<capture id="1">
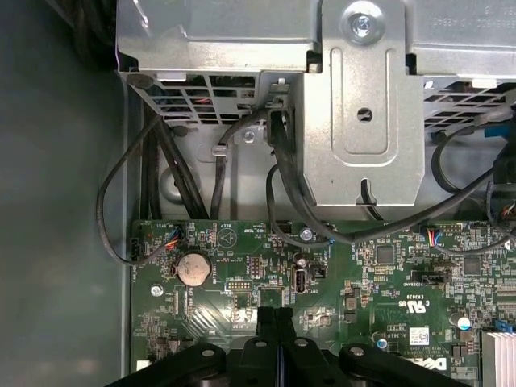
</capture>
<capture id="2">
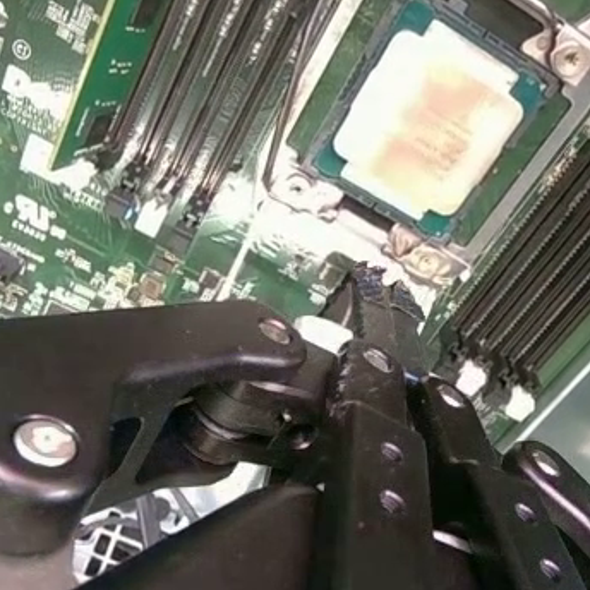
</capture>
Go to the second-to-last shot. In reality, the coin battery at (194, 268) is 2.0 cm wide.
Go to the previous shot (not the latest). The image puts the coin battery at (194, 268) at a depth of 19.6 cm.
